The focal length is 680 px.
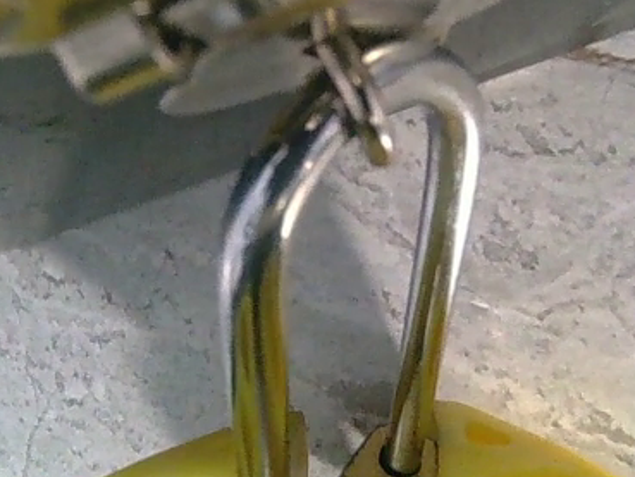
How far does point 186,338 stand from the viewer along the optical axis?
0.11 meters

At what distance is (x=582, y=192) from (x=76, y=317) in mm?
81

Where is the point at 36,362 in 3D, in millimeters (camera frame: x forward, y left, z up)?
(116, 48, -21)

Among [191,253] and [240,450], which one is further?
[191,253]

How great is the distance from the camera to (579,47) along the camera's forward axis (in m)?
0.09

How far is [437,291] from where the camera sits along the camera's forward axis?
77 mm

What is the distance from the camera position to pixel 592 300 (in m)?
0.09

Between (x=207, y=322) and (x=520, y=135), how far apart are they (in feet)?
0.18

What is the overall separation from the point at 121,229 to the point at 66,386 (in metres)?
0.03

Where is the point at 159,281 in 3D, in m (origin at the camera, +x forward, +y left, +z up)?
(0.108, 0.025, -0.007)

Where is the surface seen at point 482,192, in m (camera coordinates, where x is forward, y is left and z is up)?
(0.092, -0.022, 0.006)

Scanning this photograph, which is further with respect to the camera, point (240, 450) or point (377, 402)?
point (377, 402)

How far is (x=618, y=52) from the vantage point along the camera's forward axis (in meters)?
0.09

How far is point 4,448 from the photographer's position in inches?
4.72

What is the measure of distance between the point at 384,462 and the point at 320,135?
4.6cm

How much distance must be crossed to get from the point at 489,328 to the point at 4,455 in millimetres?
86

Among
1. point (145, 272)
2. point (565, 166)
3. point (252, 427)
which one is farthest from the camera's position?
point (145, 272)

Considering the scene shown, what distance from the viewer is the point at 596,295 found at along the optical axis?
88mm

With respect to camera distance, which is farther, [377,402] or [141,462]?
[377,402]

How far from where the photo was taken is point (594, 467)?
0.07 metres

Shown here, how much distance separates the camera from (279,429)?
6.3 centimetres

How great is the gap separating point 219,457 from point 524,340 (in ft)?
0.14

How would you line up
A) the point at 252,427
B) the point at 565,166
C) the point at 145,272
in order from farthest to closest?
the point at 145,272 > the point at 565,166 > the point at 252,427
